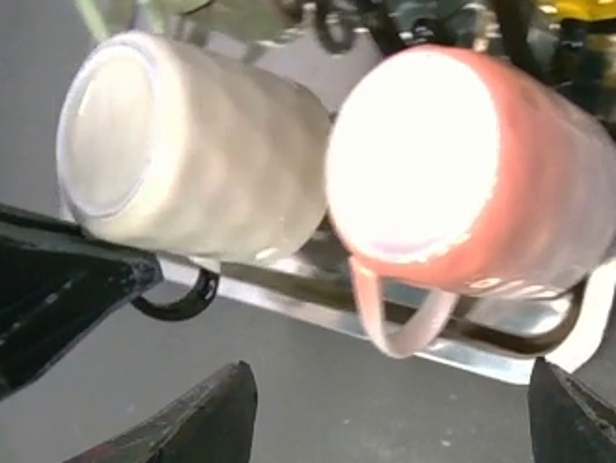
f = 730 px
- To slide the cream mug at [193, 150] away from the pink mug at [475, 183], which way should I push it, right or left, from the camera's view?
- left
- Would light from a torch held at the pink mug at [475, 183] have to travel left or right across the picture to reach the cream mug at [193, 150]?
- left
